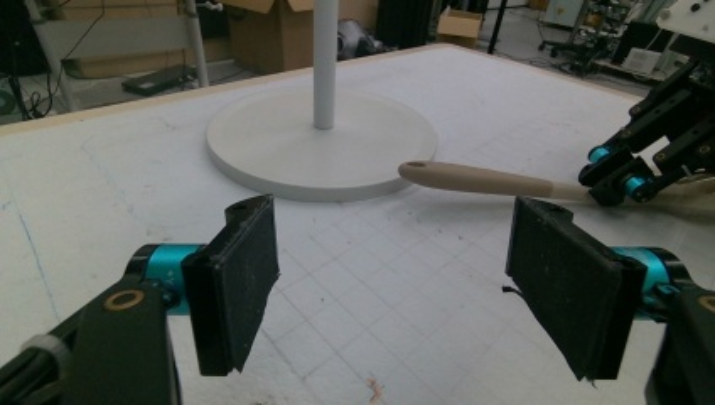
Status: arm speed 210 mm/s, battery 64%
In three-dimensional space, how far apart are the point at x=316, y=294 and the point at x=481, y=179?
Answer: 14.0 centimeters.
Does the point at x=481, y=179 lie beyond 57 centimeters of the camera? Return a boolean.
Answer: False
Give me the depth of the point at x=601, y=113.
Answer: 45.7 centimeters.
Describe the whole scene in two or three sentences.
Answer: Two black gripper fingers with teal joints reach over a white tabletop marked with faint grid lines. Beyond them stands a round white base with an upright pole, and on the right another black gripper holds a tool with a beige handle. Cardboard boxes, cables and other equipment fill the cluttered room behind the table.
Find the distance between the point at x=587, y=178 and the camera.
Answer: 28.8 centimeters.
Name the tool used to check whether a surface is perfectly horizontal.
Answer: A spirit level
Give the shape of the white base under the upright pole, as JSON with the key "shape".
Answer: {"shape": "round, flat disc"}
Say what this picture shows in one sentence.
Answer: It shows a robot gripper's view of a white table, with a round pole stand and another gripper holding a beige-handled tool.
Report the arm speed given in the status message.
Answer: 210 mm/s
